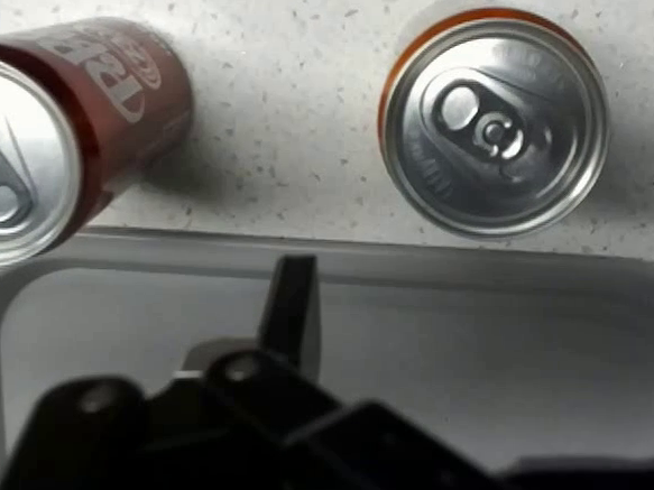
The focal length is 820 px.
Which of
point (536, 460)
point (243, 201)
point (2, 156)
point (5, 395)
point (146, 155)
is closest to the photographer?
point (536, 460)

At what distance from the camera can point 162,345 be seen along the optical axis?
1.100ft

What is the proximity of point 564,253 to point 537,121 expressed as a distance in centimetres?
12.6

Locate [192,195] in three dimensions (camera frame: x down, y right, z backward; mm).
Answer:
(-19, -51, -317)

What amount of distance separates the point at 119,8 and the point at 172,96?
0.047 meters

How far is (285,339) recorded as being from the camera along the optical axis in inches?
5.07

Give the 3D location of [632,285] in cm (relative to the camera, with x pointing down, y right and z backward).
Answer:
(1.5, 11.4, -30.2)

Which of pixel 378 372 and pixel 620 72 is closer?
pixel 620 72

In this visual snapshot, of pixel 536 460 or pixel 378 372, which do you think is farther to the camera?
pixel 378 372

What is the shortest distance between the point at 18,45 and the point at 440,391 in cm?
20.3

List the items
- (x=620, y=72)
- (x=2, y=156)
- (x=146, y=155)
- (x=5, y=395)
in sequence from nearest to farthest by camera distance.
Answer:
(x=2, y=156) < (x=146, y=155) < (x=620, y=72) < (x=5, y=395)

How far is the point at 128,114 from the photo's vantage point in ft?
0.778

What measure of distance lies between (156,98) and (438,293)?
12.9cm

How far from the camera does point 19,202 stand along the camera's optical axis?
21.3 cm

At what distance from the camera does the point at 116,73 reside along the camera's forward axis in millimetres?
241

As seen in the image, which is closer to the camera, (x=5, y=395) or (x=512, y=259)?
(x=512, y=259)

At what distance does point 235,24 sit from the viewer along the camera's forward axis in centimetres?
29.5

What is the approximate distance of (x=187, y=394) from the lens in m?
0.120

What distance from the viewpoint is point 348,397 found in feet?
1.098

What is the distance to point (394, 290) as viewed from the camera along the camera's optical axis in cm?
31.8

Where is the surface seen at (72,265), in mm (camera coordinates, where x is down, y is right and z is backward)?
(7, -97, -325)

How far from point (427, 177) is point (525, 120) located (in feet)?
0.090

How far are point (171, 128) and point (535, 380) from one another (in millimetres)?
171
